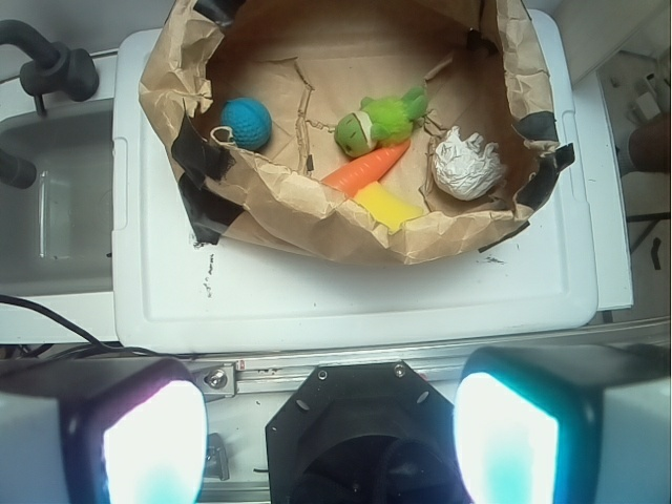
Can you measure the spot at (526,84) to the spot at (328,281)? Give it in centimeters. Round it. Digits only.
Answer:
19
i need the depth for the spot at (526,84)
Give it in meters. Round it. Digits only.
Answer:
0.19
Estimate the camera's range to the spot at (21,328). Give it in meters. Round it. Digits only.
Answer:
0.30
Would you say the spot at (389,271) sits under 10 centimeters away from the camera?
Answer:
no
